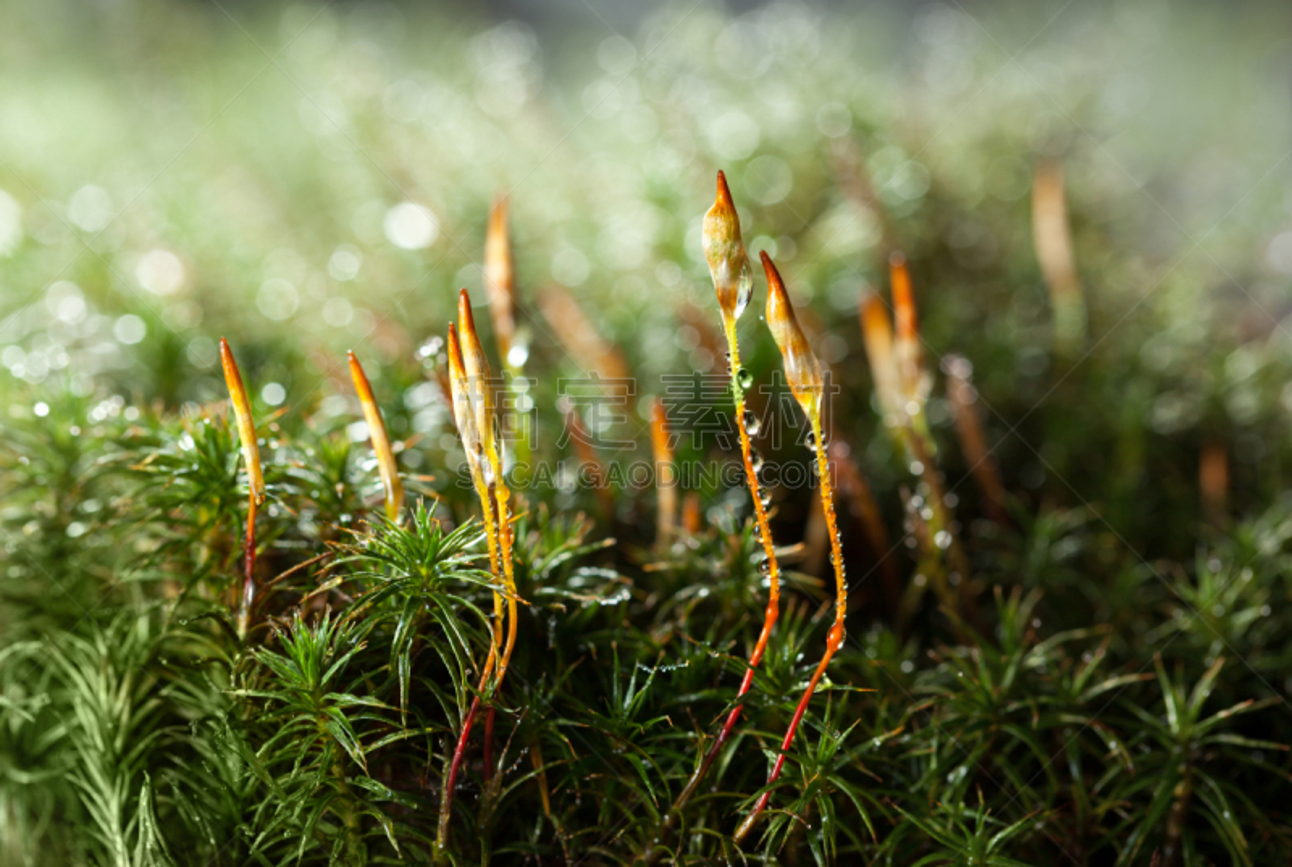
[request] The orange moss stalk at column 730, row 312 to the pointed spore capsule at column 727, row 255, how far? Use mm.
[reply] 3 mm
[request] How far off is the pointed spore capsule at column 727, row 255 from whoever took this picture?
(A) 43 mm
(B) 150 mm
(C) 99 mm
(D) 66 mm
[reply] (A) 43 mm
